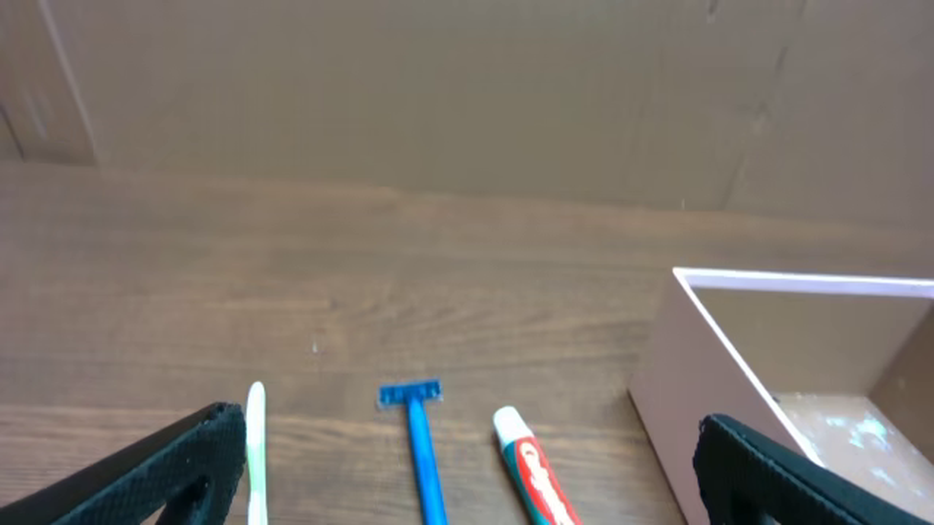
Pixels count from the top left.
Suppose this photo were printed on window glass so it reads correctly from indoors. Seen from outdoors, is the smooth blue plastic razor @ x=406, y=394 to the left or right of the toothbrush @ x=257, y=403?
left
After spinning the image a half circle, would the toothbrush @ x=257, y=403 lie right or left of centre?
right
